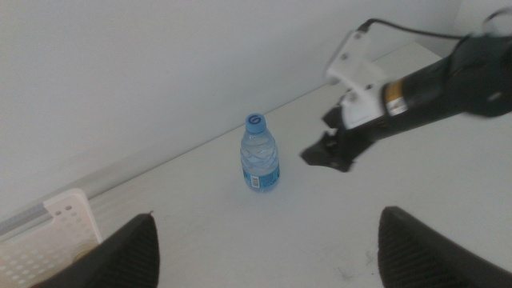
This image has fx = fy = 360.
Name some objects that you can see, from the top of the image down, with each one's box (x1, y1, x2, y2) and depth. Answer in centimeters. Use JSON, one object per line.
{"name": "clear plastic water bottle", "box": [240, 114, 280, 192], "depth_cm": 56.9}
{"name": "white plastic basket", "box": [0, 189, 102, 288], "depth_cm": 54.5}

